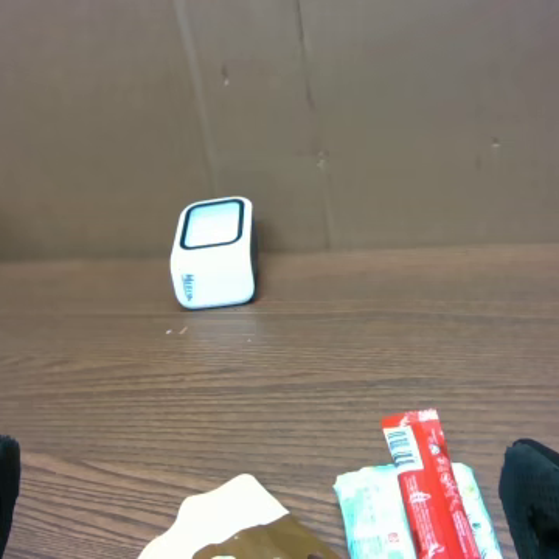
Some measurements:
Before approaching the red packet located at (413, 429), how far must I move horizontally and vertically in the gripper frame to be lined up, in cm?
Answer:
The alignment correction needed for the red packet located at (413, 429) in the gripper's frame is 8.4 cm right and 12.6 cm down.
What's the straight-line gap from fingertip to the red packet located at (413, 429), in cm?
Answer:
The red packet located at (413, 429) lies roughly 21.5 cm from the fingertips.
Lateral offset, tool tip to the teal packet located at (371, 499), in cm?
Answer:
The lateral move that lines the hand up with the teal packet located at (371, 499) is 5.6 cm right.
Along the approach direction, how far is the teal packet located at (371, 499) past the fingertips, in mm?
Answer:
The along-axis distance from the fingertips to the teal packet located at (371, 499) works out to 119 mm.
